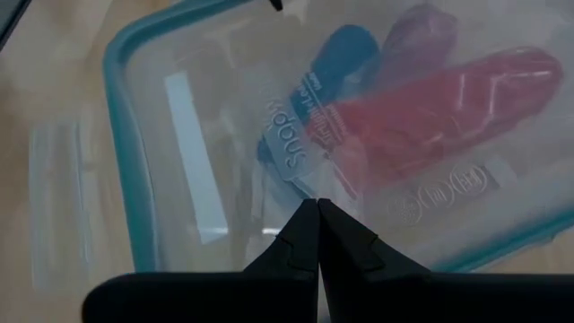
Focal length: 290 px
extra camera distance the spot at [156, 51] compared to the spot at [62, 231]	4.9cm
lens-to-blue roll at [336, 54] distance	22.8cm
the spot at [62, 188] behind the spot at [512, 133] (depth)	4.7cm
